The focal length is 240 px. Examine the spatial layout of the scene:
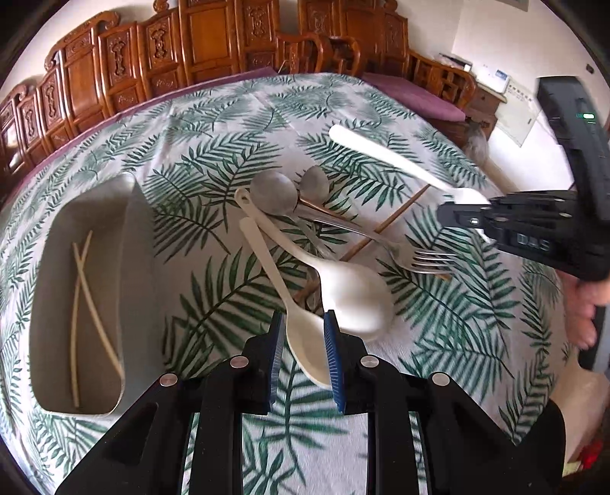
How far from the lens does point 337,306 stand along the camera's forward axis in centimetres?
15.4

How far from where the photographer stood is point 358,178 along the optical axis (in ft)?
0.828

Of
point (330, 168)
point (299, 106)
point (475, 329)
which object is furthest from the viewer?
point (299, 106)

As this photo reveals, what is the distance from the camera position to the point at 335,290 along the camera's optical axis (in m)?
0.159

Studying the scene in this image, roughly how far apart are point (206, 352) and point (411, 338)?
153mm

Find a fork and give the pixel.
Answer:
(423,259)

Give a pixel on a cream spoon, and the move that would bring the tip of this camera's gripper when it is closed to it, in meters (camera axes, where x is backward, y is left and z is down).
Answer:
[301, 328], offset (-0.026, 0.002, 0.012)

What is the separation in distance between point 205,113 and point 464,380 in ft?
1.725

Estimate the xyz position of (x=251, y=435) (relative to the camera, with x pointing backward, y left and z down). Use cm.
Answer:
(-11.9, 3.5, 11.5)

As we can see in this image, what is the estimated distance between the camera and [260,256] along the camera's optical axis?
18.8 cm

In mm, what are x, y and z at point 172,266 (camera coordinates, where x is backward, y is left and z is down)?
(-181, 115, 6)

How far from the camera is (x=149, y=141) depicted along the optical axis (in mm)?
300

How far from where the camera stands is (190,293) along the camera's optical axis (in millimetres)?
170

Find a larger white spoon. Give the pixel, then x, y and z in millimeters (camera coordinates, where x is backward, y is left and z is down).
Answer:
[351,301], at (-155, -32, 28)

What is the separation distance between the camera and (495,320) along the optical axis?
166 millimetres

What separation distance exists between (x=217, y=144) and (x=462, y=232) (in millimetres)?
331

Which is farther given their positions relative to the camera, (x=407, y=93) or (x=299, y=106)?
(x=407, y=93)

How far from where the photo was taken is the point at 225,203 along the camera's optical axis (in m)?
0.221

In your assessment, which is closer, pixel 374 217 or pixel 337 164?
pixel 374 217

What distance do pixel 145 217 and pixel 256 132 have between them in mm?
203

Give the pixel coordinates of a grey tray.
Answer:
[50,244]
